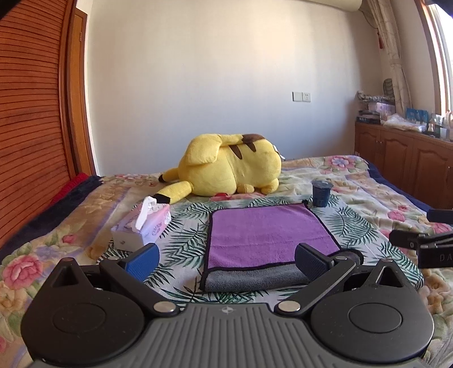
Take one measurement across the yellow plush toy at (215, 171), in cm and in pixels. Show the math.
True size ≈ 21.6 cm
Opposite edges: (212, 133), (218, 193)
Size in the image = √((218 - 212)² + (193 - 133)²) = 60 px
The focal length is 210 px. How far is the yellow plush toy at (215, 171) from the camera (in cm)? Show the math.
Depth = focal length · true size / size in the image = 210 · 21.6 / 60 = 75.6 cm
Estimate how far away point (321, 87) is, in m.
1.559
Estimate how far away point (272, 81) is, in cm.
154.1
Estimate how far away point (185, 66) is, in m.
1.457
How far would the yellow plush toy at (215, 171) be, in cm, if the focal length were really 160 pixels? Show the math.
Depth = focal length · true size / size in the image = 160 · 21.6 / 60 = 57.6 cm
